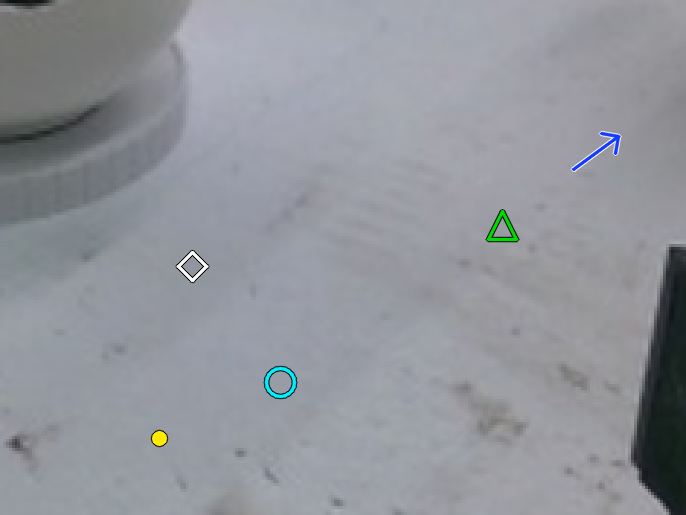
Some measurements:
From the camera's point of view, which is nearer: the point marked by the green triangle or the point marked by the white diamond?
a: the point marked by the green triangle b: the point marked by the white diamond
b: the point marked by the white diamond
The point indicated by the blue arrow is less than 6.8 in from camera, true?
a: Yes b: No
b: No
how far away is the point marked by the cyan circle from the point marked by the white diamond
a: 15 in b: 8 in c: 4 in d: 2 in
d: 2 in
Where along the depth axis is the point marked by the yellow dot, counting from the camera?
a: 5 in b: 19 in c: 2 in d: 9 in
d: 9 in
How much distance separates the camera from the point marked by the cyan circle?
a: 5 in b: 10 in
b: 10 in
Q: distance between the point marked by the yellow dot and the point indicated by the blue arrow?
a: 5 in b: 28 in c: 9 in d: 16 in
c: 9 in
